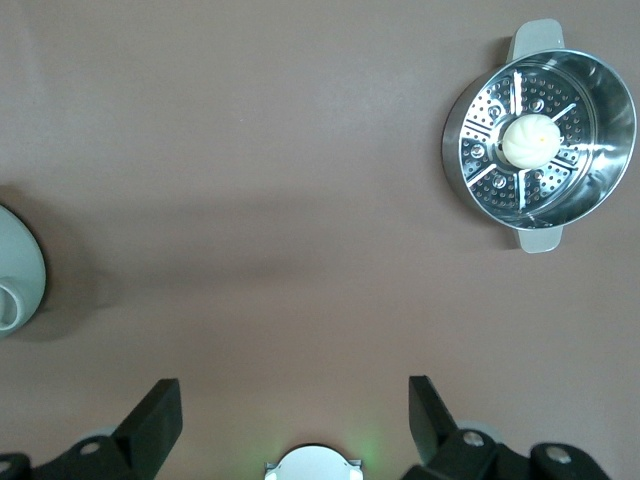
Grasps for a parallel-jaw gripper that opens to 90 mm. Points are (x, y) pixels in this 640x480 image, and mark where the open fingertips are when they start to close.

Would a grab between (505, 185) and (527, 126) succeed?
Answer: No

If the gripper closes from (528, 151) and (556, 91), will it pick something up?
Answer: No

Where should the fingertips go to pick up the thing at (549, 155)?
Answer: [[523, 172], [530, 109]]

